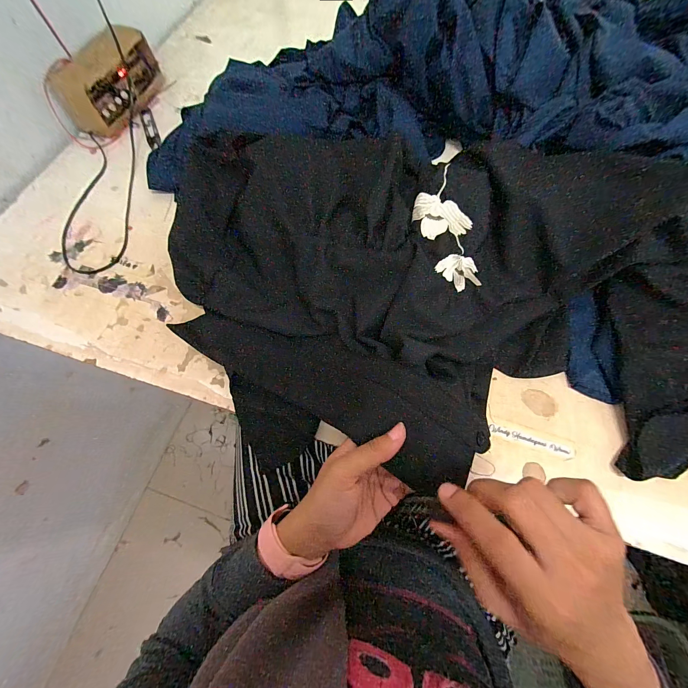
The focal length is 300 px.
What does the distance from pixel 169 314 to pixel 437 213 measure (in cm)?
37.2

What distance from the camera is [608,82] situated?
1.319ft

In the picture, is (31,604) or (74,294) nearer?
(74,294)

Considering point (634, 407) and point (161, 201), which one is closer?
point (634, 407)

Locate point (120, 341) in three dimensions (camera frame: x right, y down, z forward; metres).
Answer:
(-0.295, -0.004, 0.393)

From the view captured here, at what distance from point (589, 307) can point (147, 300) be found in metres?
0.569

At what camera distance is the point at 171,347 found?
0.390 metres

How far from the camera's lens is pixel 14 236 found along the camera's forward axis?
44.8cm

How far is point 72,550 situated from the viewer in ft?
2.666

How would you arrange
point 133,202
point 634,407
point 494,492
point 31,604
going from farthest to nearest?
point 31,604
point 133,202
point 634,407
point 494,492

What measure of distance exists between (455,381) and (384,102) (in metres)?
0.460

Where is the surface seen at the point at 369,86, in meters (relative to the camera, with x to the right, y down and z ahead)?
(0.042, -0.423, 0.491)

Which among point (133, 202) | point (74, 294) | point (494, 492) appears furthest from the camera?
point (133, 202)

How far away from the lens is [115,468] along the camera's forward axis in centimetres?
87.7

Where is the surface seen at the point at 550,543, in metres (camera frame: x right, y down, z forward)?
(0.114, 0.111, 0.166)

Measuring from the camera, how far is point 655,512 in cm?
30.9

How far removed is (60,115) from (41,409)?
0.557 meters

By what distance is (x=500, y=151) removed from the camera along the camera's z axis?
410 millimetres

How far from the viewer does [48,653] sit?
79.9 centimetres

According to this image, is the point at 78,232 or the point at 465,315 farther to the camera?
the point at 78,232

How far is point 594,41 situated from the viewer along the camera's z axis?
1.410ft

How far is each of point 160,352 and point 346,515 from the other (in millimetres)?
311

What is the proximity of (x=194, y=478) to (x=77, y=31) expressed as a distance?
1.099m
